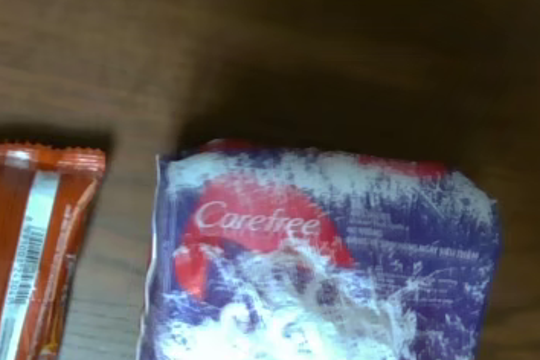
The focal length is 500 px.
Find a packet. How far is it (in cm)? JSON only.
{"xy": [327, 247], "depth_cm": 16.0}
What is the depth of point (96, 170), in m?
0.20
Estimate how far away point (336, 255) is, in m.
0.16
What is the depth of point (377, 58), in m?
0.22
